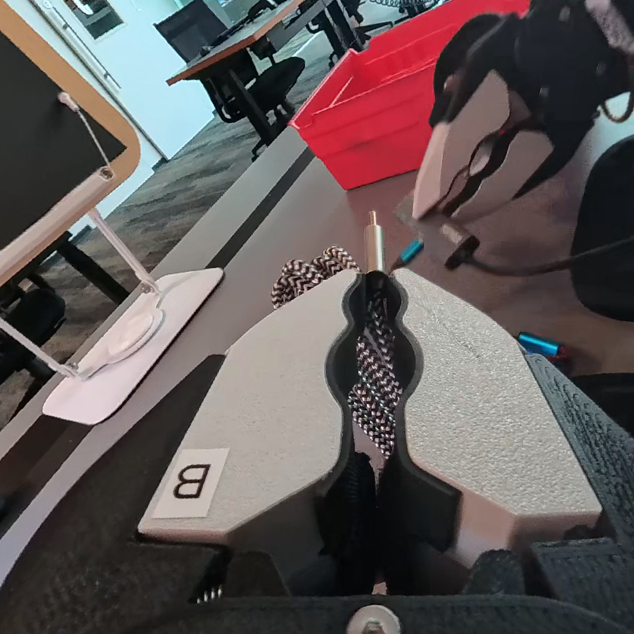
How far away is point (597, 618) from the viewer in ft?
0.16

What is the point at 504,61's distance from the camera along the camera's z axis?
0.26 metres

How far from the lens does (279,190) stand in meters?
0.71

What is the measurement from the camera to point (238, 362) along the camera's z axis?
9.6 cm

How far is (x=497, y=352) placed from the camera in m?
0.09

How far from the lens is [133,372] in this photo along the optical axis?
53.9 centimetres
